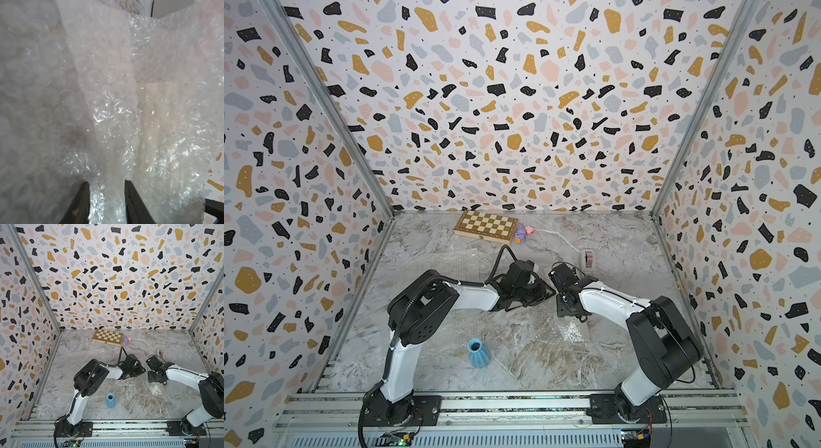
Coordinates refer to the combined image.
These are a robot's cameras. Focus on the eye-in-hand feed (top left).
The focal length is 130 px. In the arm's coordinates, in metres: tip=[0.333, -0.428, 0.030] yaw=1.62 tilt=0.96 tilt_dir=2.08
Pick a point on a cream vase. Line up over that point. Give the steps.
Cream vase: pixel (159, 120)
Spot straight below the gripper: (100, 180)
Error right in the picture ≈ 0.048 m
Error up in the picture ≈ 0.043 m
Picture right, in the arm's axes = (cos(yaw), sin(yaw)) = (cos(1.62), sin(1.62)) = (-0.049, 0.999)
Picture up, in the arm's axes = (-sin(yaw), cos(yaw)) = (-0.999, -0.049)
Move = error right * picture right + error up * picture up = 0.048 * (-0.049, 0.999) + 0.043 * (-0.999, -0.049) = (-0.045, 0.046) m
Target = tip + move = (0.333, -0.428) + (-0.045, 0.046) = (0.288, -0.382) m
Length of the move = sqrt((-0.045)^2 + 0.046^2) = 0.064 m
Lined up already (within 0.02 m)? 0.064 >= 0.02, so no
